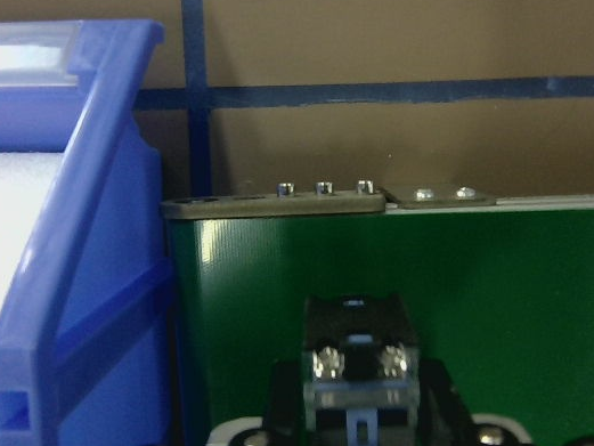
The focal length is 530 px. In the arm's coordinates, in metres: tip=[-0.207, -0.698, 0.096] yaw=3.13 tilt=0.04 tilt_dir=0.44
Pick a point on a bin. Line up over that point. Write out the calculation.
Bin: at (78, 356)
Spot straight below the gripper: (356, 393)
Offset right in the image ≈ -0.077 m
Offset up in the image ≈ 0.018 m
Image right, in the arm's axes = (cos(yaw), sin(yaw)) = (cos(3.13), sin(3.13)) = (-1.000, 0.012)
Image up, in the arm's axes = (-sin(yaw), cos(yaw)) = (-0.012, -1.000)
Move = offset right × image right + offset up × image up = -0.077 × (-1.000, 0.012) + 0.018 × (-0.012, -1.000) = (0.077, -0.019) m
New position = tip + move = (-0.207, -0.698) + (0.077, -0.019) = (-0.130, -0.717) m
Length of the move = √(0.077² + (-0.019)²) = 0.079 m
Lined up before moving (within 0.02 m)? 0.079 ≥ 0.02, so no
